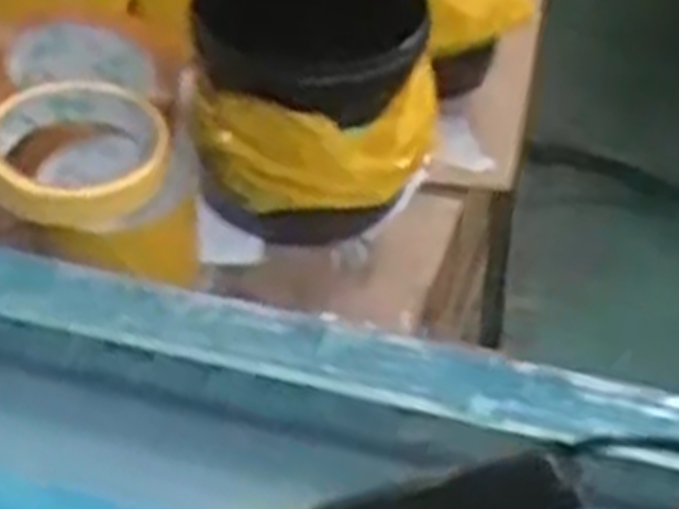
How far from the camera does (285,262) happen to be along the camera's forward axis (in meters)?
0.741

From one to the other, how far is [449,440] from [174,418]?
12.0 cm

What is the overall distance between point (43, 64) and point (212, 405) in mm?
281

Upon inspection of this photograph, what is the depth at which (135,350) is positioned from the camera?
61.9 cm

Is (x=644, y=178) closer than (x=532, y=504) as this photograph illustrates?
No

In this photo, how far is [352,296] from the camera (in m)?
0.727

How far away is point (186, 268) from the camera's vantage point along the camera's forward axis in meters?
0.740

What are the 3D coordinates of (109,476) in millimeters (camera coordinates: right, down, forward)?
(-97, 93, 602)

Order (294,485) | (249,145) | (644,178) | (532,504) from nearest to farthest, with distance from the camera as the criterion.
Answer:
(532,504), (294,485), (249,145), (644,178)

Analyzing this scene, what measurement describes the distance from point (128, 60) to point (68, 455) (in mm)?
278

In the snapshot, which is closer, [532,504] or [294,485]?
[532,504]

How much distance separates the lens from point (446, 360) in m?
0.605

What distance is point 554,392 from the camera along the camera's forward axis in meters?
0.599

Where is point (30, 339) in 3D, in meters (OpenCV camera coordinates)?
(-0.136, 0.038, 0.631)

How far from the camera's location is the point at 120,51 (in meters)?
0.805

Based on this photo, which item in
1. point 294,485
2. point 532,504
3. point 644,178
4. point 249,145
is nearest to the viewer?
point 532,504

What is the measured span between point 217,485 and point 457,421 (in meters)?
0.102

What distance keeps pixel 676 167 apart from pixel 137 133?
5.054 feet

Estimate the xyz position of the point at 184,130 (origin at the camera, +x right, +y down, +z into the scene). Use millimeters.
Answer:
(-81, -65, 754)

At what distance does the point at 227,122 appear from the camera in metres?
0.713

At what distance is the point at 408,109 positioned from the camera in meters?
0.701

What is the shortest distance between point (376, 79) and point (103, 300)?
195 mm
